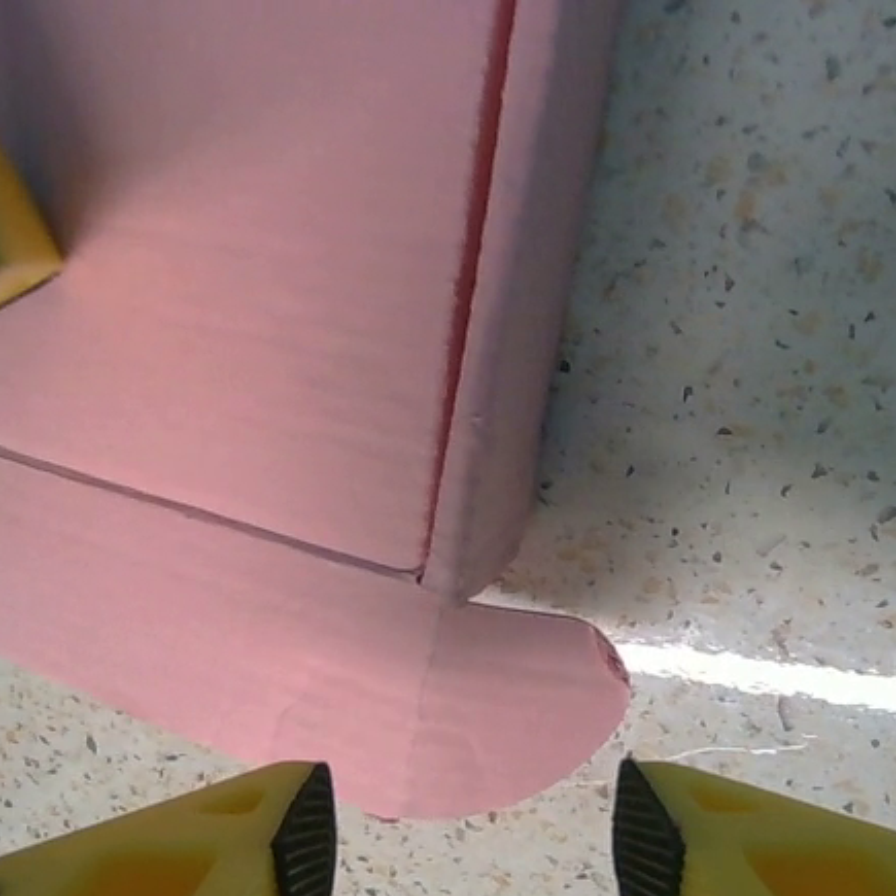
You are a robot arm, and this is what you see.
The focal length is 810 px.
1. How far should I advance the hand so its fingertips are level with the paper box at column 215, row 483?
0.051m
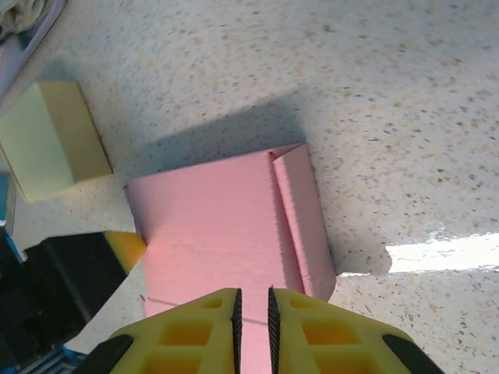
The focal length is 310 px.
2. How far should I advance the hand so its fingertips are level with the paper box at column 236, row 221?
0.092m
